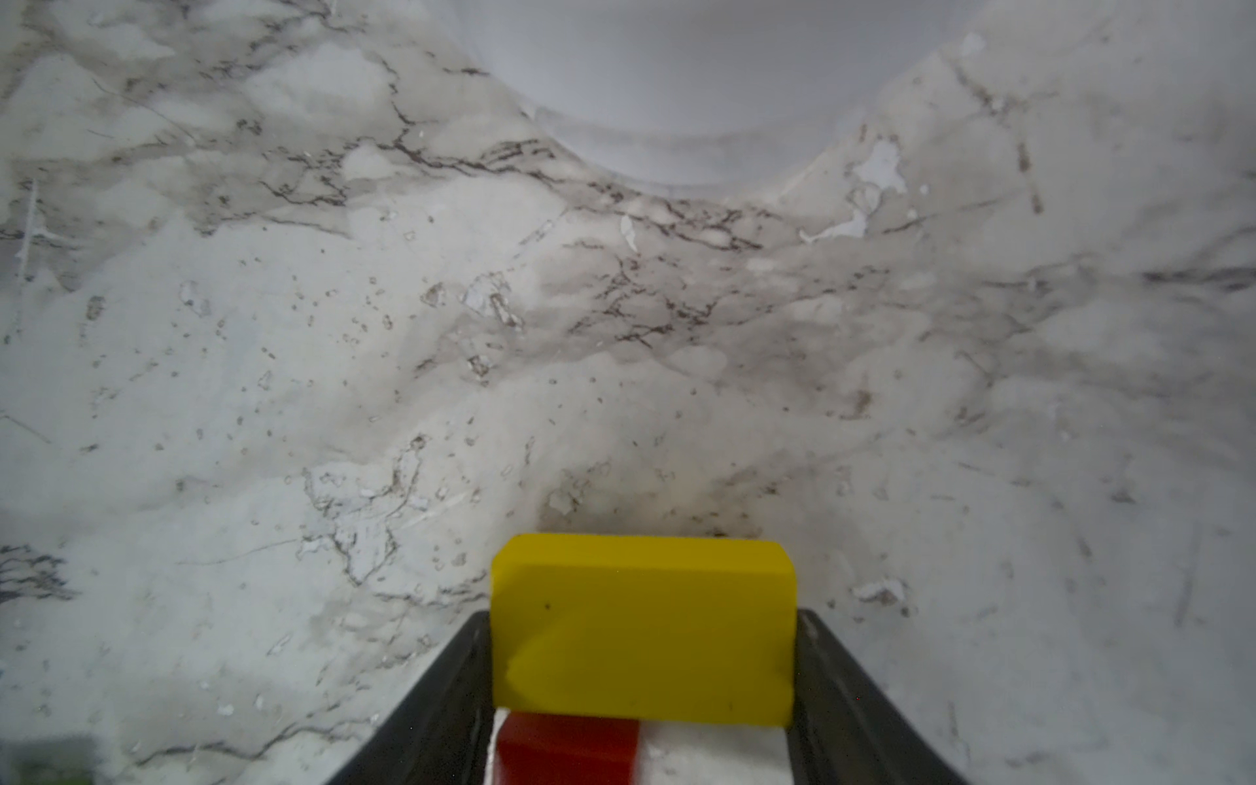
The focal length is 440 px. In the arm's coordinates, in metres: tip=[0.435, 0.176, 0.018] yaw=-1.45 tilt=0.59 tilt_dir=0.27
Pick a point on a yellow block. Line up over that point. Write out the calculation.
Yellow block: at (642, 626)
Where the gripper would land: (634, 640)
Error right in the picture ≈ 0.003 m
Error up in the picture ≈ 0.006 m
Picture right, in the arm's axes = (cos(yaw), sin(yaw)) = (cos(-1.45), sin(-1.45)) = (0.121, -0.993)
Picture up, in the arm's axes = (-sin(yaw), cos(yaw)) = (0.993, 0.121)
Move = error right × picture right + error up × picture up = 0.003 × (0.121, -0.993) + 0.006 × (0.993, 0.121) = (0.006, -0.002) m
Goal = tip + move = (0.435, 0.176) + (0.006, -0.002) = (0.441, 0.174) m
Distance to move = √(0.006² + (-0.002)²) = 0.006 m
Lined up to begin with (within 0.02 m)? 0.006 < 0.02, so yes
